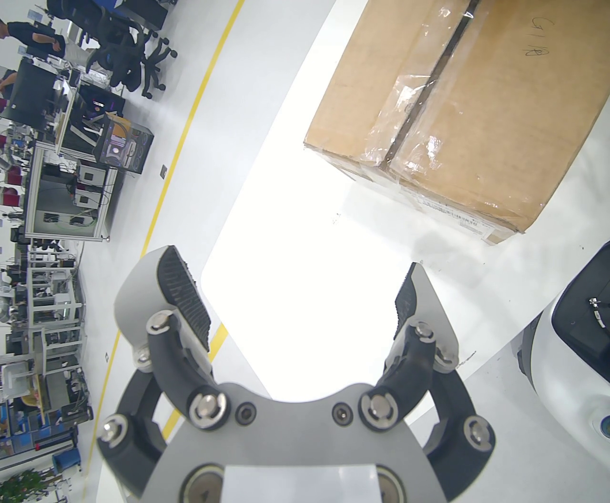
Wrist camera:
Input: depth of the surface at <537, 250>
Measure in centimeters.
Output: 27.0 centimeters.
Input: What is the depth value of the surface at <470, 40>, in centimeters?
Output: 17.9 centimeters.
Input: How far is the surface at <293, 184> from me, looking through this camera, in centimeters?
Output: 49.9 centimeters.
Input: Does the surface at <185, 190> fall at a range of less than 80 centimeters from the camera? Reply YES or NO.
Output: NO.
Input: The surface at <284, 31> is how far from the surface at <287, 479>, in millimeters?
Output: 1924 millimeters.
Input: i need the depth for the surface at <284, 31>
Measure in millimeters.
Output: 1336 millimeters.
